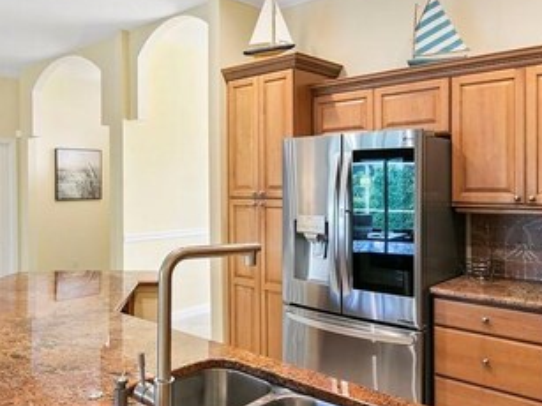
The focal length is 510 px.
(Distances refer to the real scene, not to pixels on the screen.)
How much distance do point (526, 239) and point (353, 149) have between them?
1.10 meters

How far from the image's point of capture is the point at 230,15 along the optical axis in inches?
145

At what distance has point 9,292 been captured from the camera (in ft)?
7.71

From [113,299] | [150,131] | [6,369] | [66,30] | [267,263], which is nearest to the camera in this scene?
[6,369]

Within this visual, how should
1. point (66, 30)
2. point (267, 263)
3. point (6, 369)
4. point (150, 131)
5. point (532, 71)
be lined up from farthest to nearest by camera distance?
1. point (150, 131)
2. point (66, 30)
3. point (267, 263)
4. point (532, 71)
5. point (6, 369)

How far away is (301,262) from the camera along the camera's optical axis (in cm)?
314

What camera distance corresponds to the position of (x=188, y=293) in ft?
18.9

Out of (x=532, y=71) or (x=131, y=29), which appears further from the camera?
(x=131, y=29)

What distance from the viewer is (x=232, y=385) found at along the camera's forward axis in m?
1.49

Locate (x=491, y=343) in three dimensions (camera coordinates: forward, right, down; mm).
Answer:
(2625, 1033, 663)

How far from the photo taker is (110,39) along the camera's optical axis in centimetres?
476

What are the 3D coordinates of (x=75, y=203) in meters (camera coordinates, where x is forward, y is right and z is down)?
(6.41, -2.55, 0.01)

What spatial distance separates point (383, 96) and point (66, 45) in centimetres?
350

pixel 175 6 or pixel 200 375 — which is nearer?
pixel 200 375

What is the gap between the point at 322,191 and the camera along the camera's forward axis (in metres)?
3.01

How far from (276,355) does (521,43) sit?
2.37 meters

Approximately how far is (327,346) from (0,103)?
5223 mm

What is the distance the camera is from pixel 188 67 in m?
5.86

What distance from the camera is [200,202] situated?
20.1 ft

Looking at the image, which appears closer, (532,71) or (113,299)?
(113,299)

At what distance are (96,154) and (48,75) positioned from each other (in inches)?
49.3

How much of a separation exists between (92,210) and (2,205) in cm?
111

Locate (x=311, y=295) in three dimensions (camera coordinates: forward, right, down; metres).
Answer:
(3.09, 0.22, 0.54)
